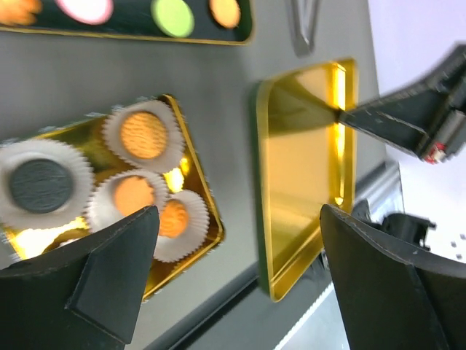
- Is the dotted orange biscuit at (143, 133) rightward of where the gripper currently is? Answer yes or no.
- No.
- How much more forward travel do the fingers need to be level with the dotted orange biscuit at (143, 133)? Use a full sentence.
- Only counting the approach direction, the dotted orange biscuit at (143, 133) is forward of the fingertip plane by 13.8 cm.
